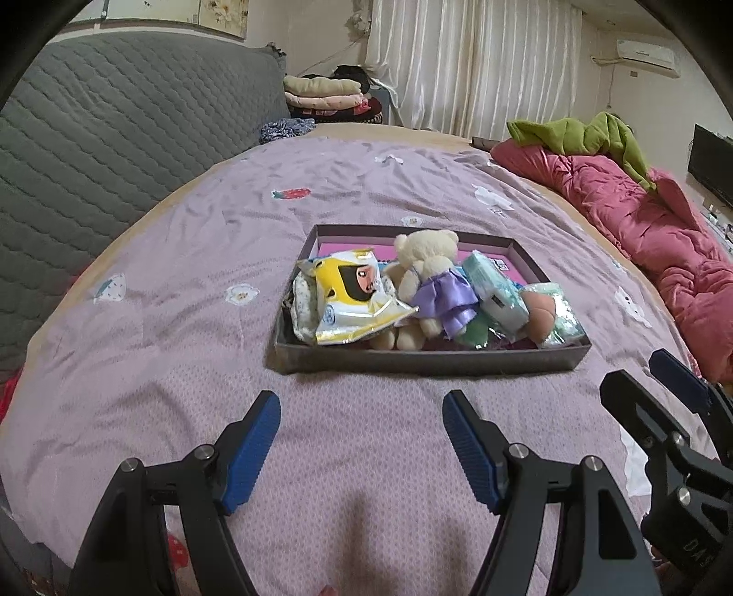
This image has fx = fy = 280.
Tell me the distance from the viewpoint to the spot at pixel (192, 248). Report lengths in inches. 13.7 in
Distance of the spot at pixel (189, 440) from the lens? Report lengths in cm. 16.8 cm
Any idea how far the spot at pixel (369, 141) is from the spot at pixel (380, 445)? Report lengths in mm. 1000 mm
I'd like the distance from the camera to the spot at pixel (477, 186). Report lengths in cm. 58.3 cm
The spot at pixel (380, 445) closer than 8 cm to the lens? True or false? false
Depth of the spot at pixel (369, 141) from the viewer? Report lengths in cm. 86.6 cm
